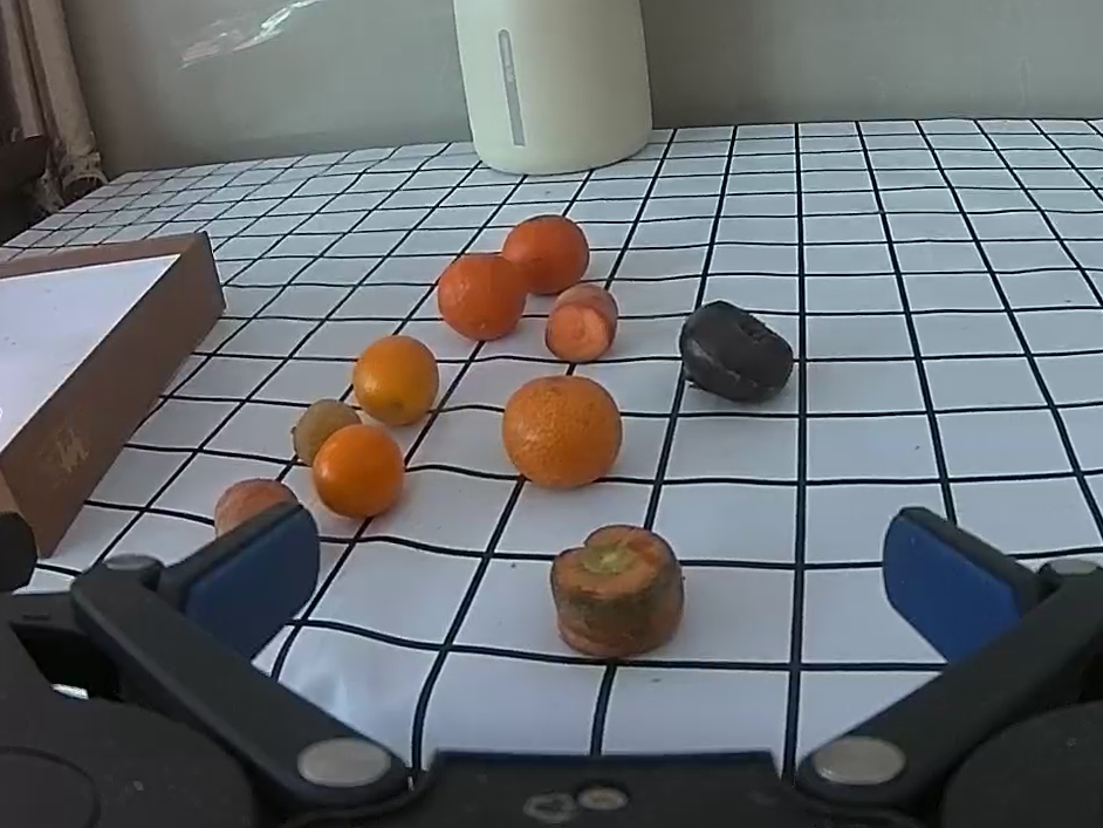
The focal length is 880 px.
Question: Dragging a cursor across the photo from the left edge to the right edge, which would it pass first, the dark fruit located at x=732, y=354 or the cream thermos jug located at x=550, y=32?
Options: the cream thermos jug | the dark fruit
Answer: the cream thermos jug

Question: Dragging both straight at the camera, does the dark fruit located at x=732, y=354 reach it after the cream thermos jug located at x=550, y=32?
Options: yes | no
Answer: no

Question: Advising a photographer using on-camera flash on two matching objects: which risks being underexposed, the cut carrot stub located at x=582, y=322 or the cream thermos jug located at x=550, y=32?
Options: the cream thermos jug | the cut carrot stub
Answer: the cream thermos jug

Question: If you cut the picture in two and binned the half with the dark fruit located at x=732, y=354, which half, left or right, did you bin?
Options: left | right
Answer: right

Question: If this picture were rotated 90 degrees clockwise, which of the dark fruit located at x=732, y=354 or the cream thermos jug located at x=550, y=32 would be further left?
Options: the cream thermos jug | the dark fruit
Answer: the dark fruit

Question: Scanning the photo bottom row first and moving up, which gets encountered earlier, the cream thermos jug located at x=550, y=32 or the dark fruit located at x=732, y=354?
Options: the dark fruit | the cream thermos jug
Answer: the dark fruit

